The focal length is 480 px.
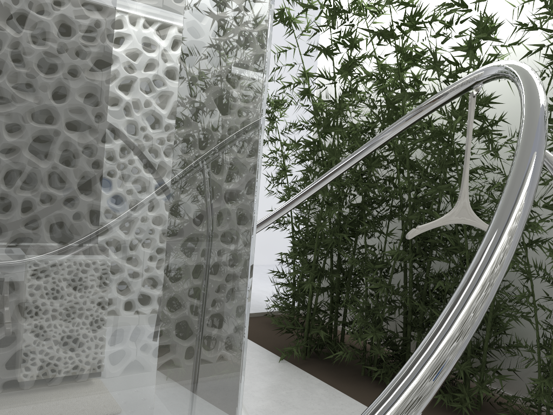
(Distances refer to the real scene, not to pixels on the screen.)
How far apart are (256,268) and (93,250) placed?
8.08 metres

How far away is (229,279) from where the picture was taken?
1.63m

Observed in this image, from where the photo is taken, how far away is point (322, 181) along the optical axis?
8.66 feet

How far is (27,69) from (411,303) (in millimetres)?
3382

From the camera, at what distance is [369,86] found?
5.38 meters

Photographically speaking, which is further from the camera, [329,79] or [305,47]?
[305,47]

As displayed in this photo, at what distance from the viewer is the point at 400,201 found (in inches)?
167

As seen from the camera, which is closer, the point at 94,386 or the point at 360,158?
the point at 94,386

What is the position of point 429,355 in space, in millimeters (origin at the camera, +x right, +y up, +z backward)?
(228, -221, -714)

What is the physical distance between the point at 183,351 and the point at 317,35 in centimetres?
990

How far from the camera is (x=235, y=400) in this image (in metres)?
1.67

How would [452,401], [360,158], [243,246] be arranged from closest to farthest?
[243,246], [360,158], [452,401]

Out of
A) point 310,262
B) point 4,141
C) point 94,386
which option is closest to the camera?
point 4,141

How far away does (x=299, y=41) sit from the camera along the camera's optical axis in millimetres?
10168

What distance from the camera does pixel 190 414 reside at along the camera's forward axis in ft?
5.17

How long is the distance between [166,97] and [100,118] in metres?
0.21

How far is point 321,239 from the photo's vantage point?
4.39 metres

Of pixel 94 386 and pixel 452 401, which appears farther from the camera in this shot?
pixel 452 401

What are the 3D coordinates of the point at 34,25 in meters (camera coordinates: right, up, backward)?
(-0.63, 0.48, -1.25)

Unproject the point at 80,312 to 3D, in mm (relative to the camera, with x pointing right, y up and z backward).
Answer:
(-557, -298, -1359)

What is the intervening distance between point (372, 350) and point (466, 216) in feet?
8.30

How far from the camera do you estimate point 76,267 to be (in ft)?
4.42

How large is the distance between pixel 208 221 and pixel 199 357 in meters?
0.45
